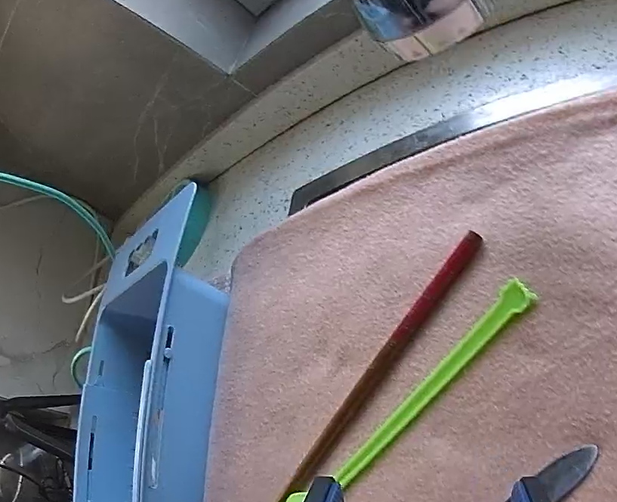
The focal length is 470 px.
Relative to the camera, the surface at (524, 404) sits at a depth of 0.149 metres.
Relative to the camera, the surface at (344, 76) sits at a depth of 0.403 metres.
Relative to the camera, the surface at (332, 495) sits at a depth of 0.099 metres.
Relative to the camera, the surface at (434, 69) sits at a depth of 0.350 metres.
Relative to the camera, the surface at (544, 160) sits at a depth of 0.187 metres.
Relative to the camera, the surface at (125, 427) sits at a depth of 0.409 metres.
